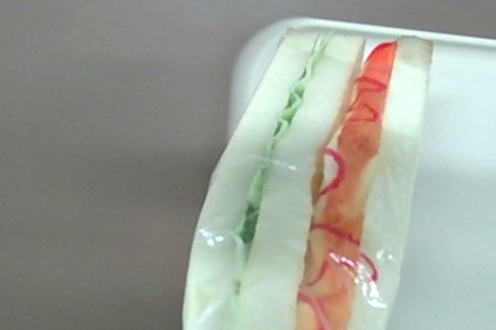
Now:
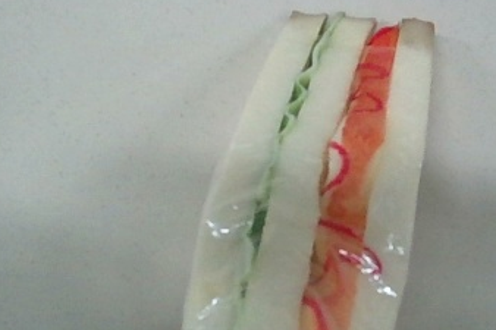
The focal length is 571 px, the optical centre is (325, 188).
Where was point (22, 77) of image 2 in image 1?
[408, 239]
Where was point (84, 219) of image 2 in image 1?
[443, 320]
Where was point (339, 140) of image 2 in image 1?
moved
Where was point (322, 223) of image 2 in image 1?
moved
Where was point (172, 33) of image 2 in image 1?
out of view
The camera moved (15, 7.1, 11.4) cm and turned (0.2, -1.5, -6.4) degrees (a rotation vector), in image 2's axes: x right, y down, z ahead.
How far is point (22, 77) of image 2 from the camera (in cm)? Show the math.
In image 1: (408, 239)
Lens distortion: small
With the camera's turn undone = (408, 239) rotated by (-0.2, 1.5, 6.4) degrees = (417, 251)
Disparity in x = 417 - 22 = 395 px
Pixels from centre = 417 - 325 = 92 px
Depth = (focal length · move right - pixels from centre · move ahead) / disparity = (571 · 15 - 92 · 11.4) / 395 = (8565 - 1048.8) / 395 = 7516.2 / 395 = 19.0 cm
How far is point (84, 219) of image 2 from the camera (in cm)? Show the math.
In image 1: (443, 320)
Lens distortion: small
With the camera's turn undone = (443, 320) rotated by (-0.2, 1.5, 6.4) degrees = (443, 336)
Disparity in x = 443 - 84 = 359 px
Pixels from centre = 443 - 325 = 118 px
Depth = (focal length · move right - pixels from centre · move ahead) / disparity = (571 · 15 - 118 · 11.4) / 359 = (8565 - 1345.2) / 359 = 7219.8 / 359 = 20.1 cm
